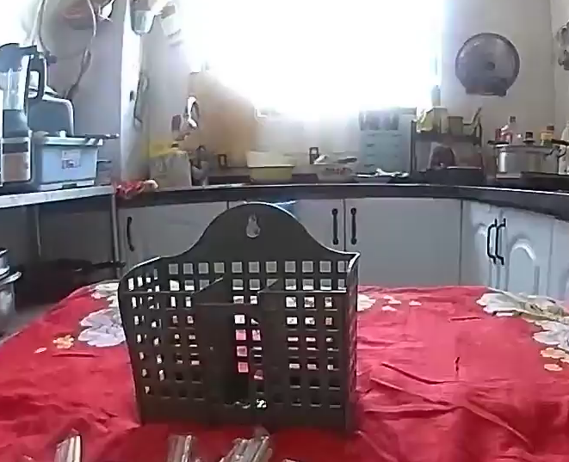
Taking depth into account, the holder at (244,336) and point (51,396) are 0.2 metres apart.
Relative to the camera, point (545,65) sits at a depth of 2.2 metres.
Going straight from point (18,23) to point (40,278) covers 1.0 metres.
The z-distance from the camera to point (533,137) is 2.1 metres.
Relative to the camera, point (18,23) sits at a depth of 1.8 metres.
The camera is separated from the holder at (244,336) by 0.4 metres.
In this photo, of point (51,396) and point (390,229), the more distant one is point (390,229).
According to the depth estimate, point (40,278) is 1.6 metres from the camera.
